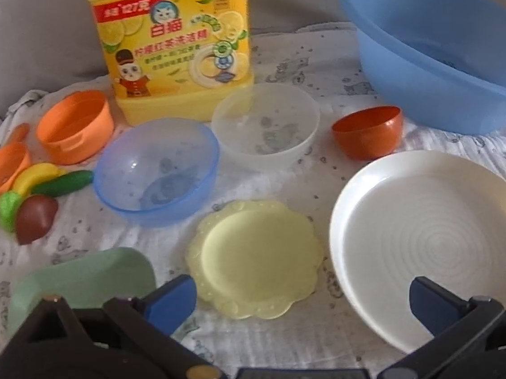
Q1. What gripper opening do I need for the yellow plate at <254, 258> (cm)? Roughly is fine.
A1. I'd estimate 10 centimeters.

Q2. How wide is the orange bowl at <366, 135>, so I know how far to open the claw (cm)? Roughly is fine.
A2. Around 6 centimeters, I'd say.

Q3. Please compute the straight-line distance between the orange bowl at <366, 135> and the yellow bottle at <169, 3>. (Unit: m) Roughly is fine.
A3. My estimate is 0.20 meters.

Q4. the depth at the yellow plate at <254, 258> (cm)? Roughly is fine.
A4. Estimated at 24 centimeters.

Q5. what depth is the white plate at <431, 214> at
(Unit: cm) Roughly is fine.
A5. 27 centimeters or so.

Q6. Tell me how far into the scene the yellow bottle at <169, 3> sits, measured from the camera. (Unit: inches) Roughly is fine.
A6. Roughly 9 inches.

